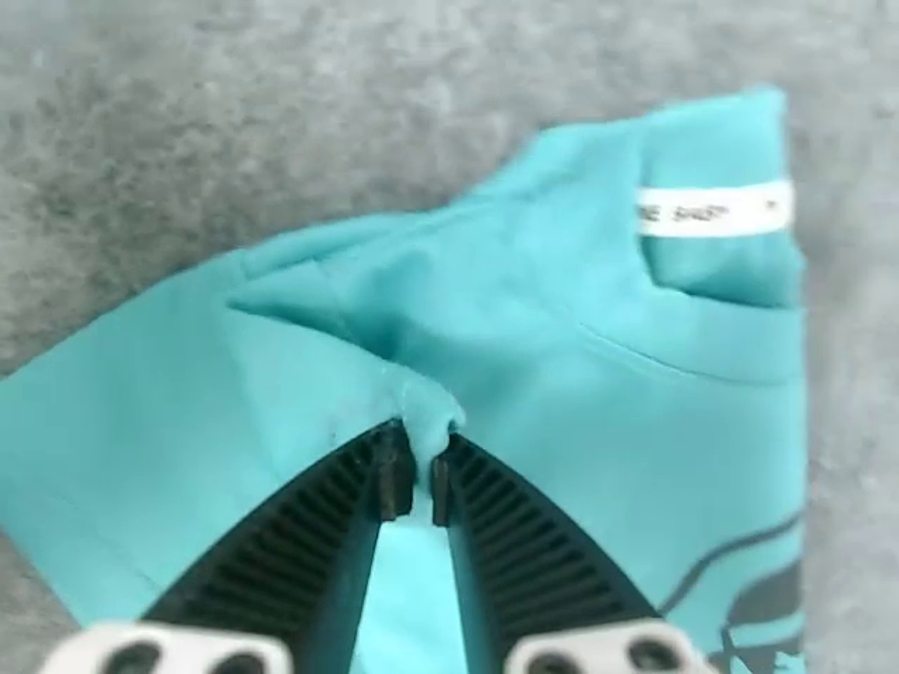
How wide does the white neck tag measure? (in cm) -> around 1cm
Let me know the length of the white neck tag. (in cm) -> around 3cm
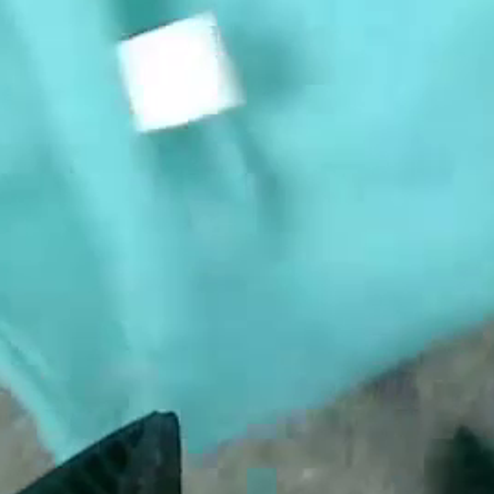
How wide does the small white tag measure? (in cm) -> around 2cm
